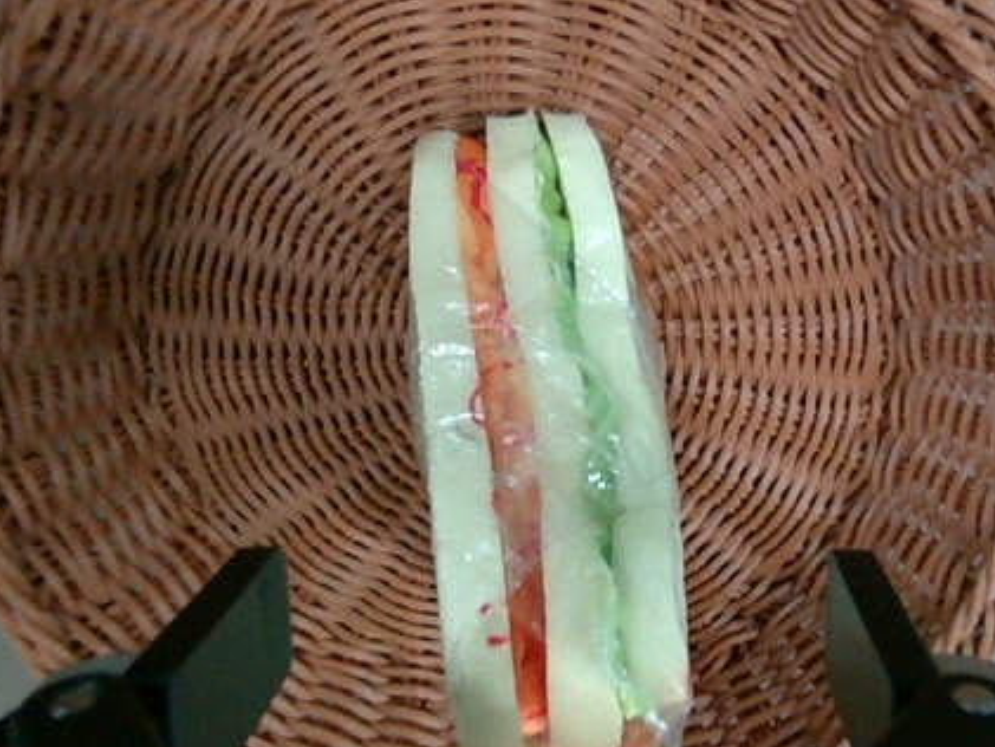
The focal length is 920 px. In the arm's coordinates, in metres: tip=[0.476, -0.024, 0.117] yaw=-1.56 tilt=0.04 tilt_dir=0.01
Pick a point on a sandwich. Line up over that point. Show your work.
Sandwich: at (544, 452)
Going straight down, the gripper lands at: (568, 546)
Offset right in the picture ~ -0.005 m
Offset up in the picture ~ 0.014 m
Picture right, in the arm's axes = (cos(yaw), sin(yaw)) = (cos(-1.56), sin(-1.56)) = (0.011, -1.000)
Picture up, in the arm's axes = (-sin(yaw), cos(yaw)) = (1.000, 0.011)
Move = offset right * picture right + offset up * picture up = -0.005 * (0.011, -1.000) + 0.014 * (1.000, 0.011) = (0.014, 0.005) m
Goal = tip + move = (0.476, -0.024) + (0.014, 0.005) = (0.490, -0.019) m
Distance to move = sqrt(0.014**2 + 0.005**2) = 0.015 m
Already lined up (within 0.02 m)? 0.015 < 0.02, so yes
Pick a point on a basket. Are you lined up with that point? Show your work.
Basket: at (180, 169)
Going straight down, the gripper lands at: (568, 546)
Offset right in the picture ~ -0.115 m
Offset up in the picture ~ 0.072 m
Picture right, in the arm's axes = (cos(yaw), sin(yaw)) = (cos(-1.56), sin(-1.56)) = (0.011, -1.000)
Picture up, in the arm's axes = (-sin(yaw), cos(yaw)) = (1.000, 0.011)
Move = offset right * picture right + offset up * picture up = -0.115 * (0.011, -1.000) + 0.072 * (1.000, 0.011) = (0.071, 0.116) m
Goal = tip + move = (0.476, -0.024) + (0.071, 0.116) = (0.547, 0.092) m
Distance to move = sqrt(0.071**2 + 0.116**2) = 0.136 m
Lined up (within 0.02 m)? 0.136 >= 0.02, so no
